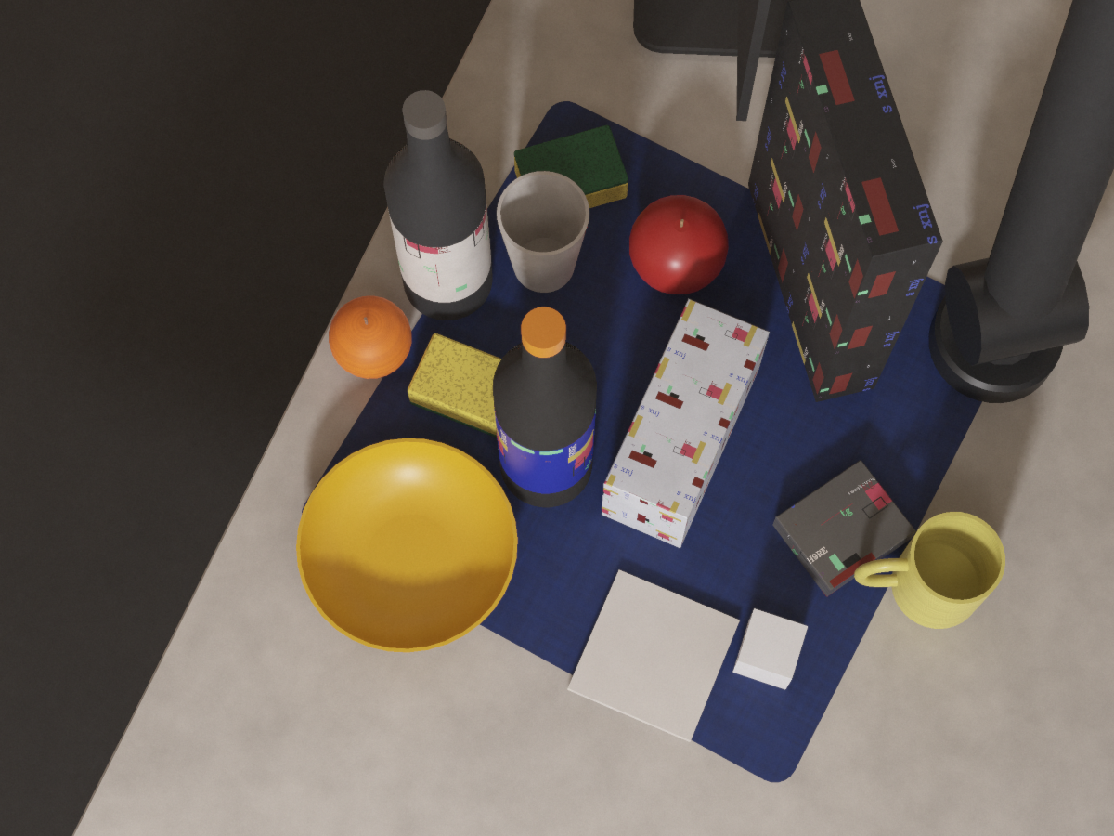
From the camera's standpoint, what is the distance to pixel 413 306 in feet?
5.237

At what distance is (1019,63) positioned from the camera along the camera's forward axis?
5.489 ft

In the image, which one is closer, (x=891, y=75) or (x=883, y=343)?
(x=883, y=343)

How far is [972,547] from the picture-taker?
1497 mm

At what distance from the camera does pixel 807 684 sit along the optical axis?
1.493 metres

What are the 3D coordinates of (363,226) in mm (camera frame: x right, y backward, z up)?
(-247, -2413, 245)

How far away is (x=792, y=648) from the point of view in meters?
1.458

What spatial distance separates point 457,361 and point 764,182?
0.966ft

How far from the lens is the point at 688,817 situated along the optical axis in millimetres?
1461

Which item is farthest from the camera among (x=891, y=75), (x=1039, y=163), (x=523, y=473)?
(x=891, y=75)

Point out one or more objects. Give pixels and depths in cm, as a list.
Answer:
- box (683, 423): 147.0 cm
- bottle (545, 413): 134.6 cm

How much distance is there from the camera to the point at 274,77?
248.2cm

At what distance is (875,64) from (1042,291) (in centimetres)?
22.6

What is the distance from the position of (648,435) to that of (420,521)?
205 mm

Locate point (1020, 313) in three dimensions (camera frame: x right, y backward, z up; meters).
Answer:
(0.356, -1.453, 0.080)

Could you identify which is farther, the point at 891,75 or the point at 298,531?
the point at 891,75

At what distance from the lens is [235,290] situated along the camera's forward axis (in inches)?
93.87

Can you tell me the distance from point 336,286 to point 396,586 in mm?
934
